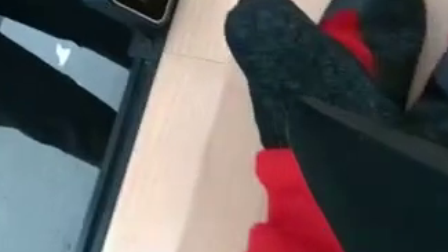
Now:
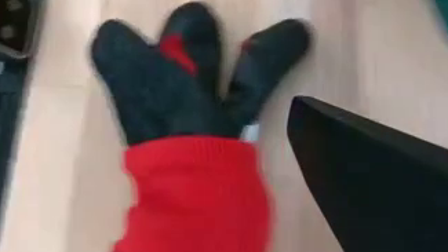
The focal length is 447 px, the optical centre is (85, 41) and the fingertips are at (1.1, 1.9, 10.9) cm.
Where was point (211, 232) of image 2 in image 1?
out of view
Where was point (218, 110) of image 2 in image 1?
[400, 123]
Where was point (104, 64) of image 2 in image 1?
[240, 42]
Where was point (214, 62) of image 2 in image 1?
[409, 54]
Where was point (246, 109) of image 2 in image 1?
out of view
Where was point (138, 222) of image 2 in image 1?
[261, 244]
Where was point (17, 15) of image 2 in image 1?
out of view
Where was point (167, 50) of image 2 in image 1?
[333, 32]
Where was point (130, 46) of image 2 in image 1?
[279, 22]
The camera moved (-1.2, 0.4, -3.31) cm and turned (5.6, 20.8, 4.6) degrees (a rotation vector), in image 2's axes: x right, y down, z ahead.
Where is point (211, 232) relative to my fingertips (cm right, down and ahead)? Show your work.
Match in image 1: out of view, so can't triangulate
Depth ≈ 16.2 cm
Right of the camera = (x - centre x) × depth / focal length = (211 - 85) × 16.2 / 447 = 4.6 cm
Down from the camera = (y - centre y) × depth / focal length = (232 - 41) × 16.2 / 447 = 6.9 cm
From the fingertips = (right, down, depth) - fingertips = (4.6, 6.9, 16.2) - (1.1, 1.9, 10.9) = (3.5, 5.0, 5.3) cm
Would the fingertips close on that exact spot? no
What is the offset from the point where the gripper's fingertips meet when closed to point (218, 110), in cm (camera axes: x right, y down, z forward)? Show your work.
Match in image 1: (400, 123)
Lens distortion: small
Without the rotation = (400, 123) rotated by (-5.6, -20.8, -4.6) degrees = (209, 136)
Disparity in y = 136 - 110 = 26 px
Pixels from centre = 136 - 41 = 95 px
Depth = (focal length × move down - pixels from centre × move ahead) / disparity = (447 × 0.4 - 95 × (-3.31)) / 26 = (178.8 - (-314.45)) / 26 = 493.25 / 26 = 19.0 cm
Right of the camera = (x - centre x) × depth / focal length = (218 - 85) × 19.0 / 447 = 5.7 cm
Down from the camera = (y - centre y) × depth / focal length = (110 - 41) × 19.0 / 447 = 2.9 cm
From the fingertips = (right, down, depth) - fingertips = (5.7, 2.9, 19.0) - (1.1, 1.9, 10.9) = (4.6, 1.0, 8.1) cm
Would the fingertips close on that exact spot? no
